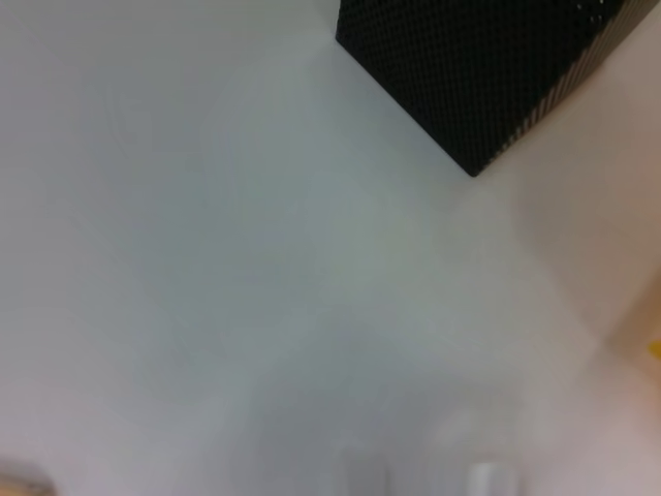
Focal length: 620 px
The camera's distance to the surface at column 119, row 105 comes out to 21 cm.
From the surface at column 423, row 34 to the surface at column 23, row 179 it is 13 cm.
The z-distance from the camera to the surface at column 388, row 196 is 21 cm.
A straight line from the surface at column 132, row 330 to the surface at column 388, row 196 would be 9 cm long.
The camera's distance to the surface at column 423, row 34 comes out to 18 cm.
